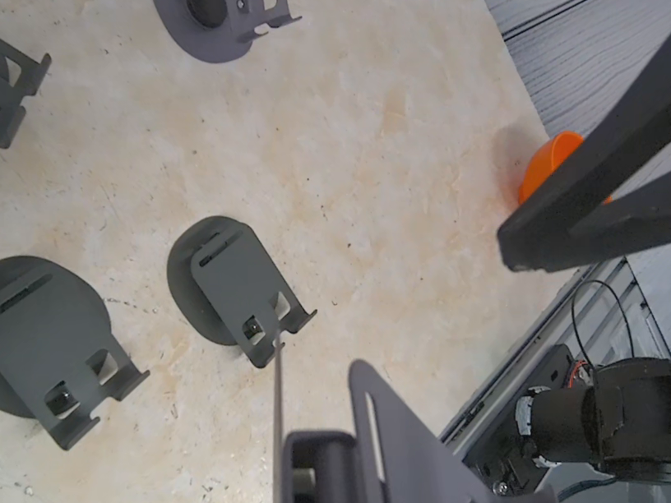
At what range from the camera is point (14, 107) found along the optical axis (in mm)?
296

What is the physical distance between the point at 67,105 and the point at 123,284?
113mm

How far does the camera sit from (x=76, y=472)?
285 millimetres

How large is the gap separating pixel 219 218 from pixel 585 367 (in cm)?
43.4

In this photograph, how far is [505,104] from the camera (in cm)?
67.5

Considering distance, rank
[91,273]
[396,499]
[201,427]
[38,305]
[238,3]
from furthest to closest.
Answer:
[238,3]
[201,427]
[91,273]
[38,305]
[396,499]

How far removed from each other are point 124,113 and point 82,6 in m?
0.073

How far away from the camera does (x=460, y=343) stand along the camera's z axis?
520mm

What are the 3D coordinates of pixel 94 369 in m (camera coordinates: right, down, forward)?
(-0.141, 0.065, 0.304)

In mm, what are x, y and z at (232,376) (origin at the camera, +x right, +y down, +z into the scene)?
(-70, 80, 362)

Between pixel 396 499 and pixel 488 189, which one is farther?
pixel 488 189

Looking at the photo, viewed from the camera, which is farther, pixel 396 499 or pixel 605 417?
pixel 605 417

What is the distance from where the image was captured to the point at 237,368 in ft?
1.201

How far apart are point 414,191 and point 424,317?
11.3 centimetres

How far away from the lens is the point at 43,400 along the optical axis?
267mm

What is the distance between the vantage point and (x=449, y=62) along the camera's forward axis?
625 millimetres

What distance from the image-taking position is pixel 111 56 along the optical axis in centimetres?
36.4

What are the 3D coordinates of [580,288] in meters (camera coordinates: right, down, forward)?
(0.268, 0.041, 0.657)

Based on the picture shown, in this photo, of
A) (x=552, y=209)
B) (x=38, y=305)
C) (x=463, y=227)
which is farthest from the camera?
(x=463, y=227)

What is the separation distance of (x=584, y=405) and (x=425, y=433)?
0.417 meters

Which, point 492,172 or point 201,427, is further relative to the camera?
point 492,172

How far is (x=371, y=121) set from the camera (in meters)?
0.517

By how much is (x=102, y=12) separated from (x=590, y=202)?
0.350m
